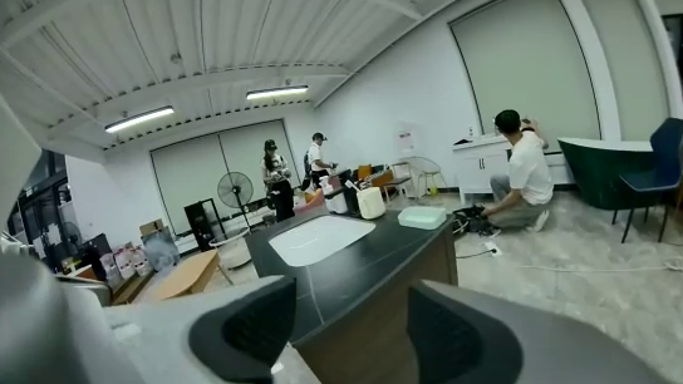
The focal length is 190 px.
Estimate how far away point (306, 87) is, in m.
3.349
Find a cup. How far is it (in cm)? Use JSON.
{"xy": [372, 202], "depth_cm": 61.3}
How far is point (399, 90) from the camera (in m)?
3.105
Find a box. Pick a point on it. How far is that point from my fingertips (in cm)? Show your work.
Where the fingertips would meet: at (342, 276), depth ≈ 10.7 cm
Box: at (423, 218), depth ≈ 46.5 cm
Forward = object depth - fingertip depth = 46.5 - 10.7 = 35.8 cm
Right of the fingertips ≈ 18.5 cm
Down from the fingertips ≈ 2.8 cm
Total distance = √(forward² + right² + down²) = √(35.8² + 18.5² + 2.8²) = 40.4 cm
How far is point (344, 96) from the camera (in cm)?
420.1
